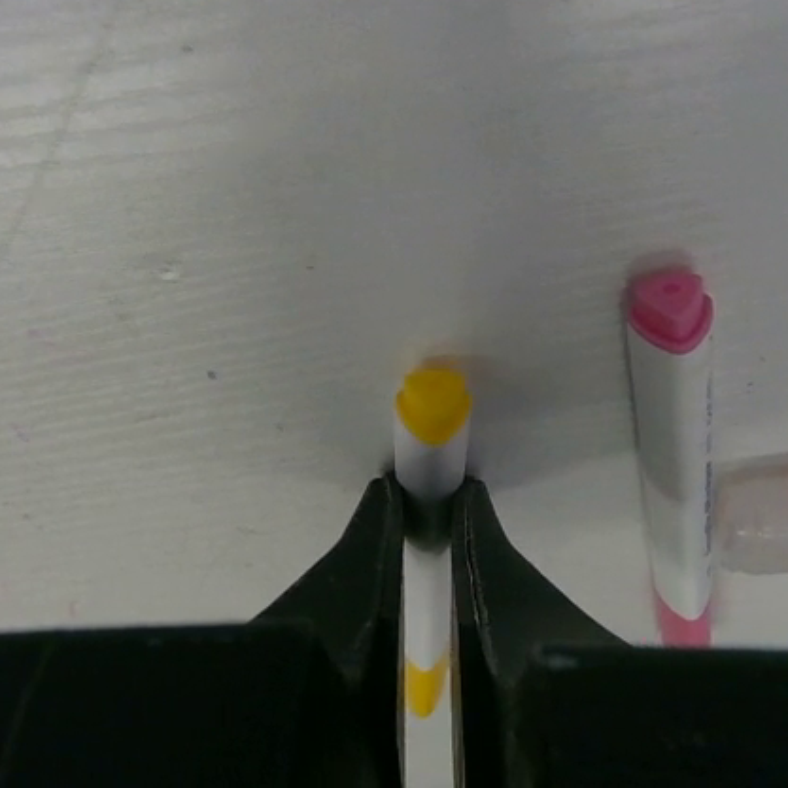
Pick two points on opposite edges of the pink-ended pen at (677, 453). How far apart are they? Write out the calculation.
Real size ≈ 1.4 cm
Opposite edges: (637, 457), (711, 451)
Size in pixels = √((711 − 637)² + (457 − 451)²) = 74 px
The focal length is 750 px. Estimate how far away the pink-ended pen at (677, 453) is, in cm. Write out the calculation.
Depth = focal length × real size ÷ size in pixels = 750 × 1.4 ÷ 74 = 14.2 cm
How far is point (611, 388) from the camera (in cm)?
13.2
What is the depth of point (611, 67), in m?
0.094
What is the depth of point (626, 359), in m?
0.127
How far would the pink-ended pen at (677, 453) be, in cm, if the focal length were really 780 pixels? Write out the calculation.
Depth = focal length × real size ÷ size in pixels = 780 × 1.4 ÷ 74 = 14.8 cm
